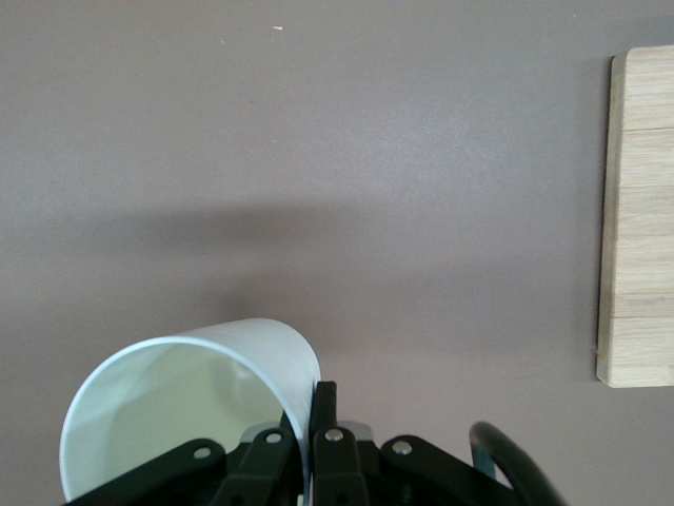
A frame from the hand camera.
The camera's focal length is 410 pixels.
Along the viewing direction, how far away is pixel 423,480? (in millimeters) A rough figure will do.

97 millimetres.

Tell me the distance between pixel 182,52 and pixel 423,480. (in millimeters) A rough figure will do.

296 millimetres.

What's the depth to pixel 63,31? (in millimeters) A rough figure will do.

278 millimetres.

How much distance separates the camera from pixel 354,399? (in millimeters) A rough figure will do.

318 millimetres.

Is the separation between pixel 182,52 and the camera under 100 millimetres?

No.

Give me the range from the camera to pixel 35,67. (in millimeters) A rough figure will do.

282 millimetres.

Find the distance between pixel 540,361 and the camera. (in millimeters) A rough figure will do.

311 millimetres.

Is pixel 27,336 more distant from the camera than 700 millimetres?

No.

